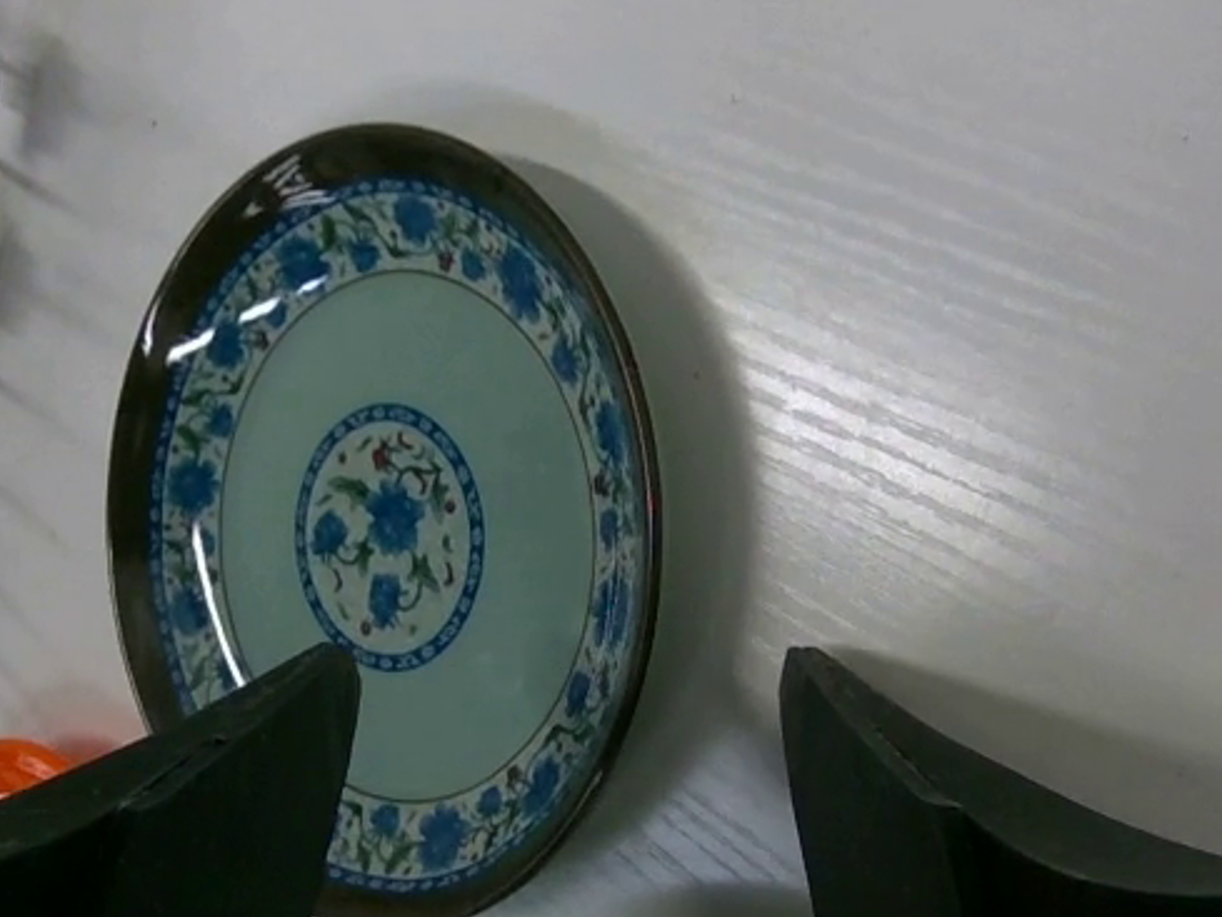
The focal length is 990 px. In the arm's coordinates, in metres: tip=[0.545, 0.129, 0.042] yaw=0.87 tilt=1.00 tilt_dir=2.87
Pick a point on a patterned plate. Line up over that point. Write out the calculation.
Patterned plate: at (386, 448)
Where the gripper would land: (610, 660)
Gap right in the image ≈ -0.058 m
Gap up in the image ≈ 0.038 m
Image right, in the arm's axes = (cos(yaw), sin(yaw)) = (cos(0.87), sin(0.87)) = (0.645, 0.764)
Image up, in the arm's axes = (-sin(yaw), cos(yaw)) = (-0.764, 0.645)
Move = gap right * image right + gap up * image up = -0.058 * (0.645, 0.764) + 0.038 * (-0.764, 0.645) = (-0.066, -0.020) m
Goal = tip + move = (0.545, 0.129) + (-0.066, -0.020) = (0.479, 0.109) m
Length of the move = sqrt((-0.066)^2 + (-0.020)^2) = 0.069 m
Lined up before moving (within 0.02 m)? 0.069 >= 0.02, so no
